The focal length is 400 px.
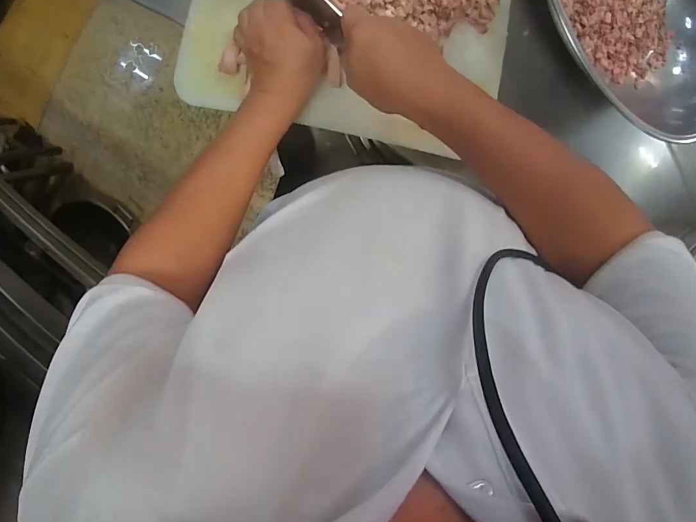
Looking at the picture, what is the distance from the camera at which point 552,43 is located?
1.411 ft

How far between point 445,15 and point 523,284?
1.126 feet

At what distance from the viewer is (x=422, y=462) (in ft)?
0.460

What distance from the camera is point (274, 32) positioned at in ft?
1.112

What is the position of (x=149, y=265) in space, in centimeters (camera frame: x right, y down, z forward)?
(-15.9, 0.7, 29.4)

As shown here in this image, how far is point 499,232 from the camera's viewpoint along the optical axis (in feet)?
0.898

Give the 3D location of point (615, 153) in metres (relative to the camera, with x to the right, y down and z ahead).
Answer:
(0.423, -0.153, 0.507)

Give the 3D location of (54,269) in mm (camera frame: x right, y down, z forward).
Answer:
(-746, 44, 820)

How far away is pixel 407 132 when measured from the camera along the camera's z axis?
18.20 inches

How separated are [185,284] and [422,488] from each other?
0.782 feet

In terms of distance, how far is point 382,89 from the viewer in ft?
1.009

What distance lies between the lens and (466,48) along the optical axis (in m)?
0.412

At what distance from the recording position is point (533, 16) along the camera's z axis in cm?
41.2

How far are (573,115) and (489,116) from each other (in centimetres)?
32.4

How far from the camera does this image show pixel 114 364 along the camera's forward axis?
191 millimetres
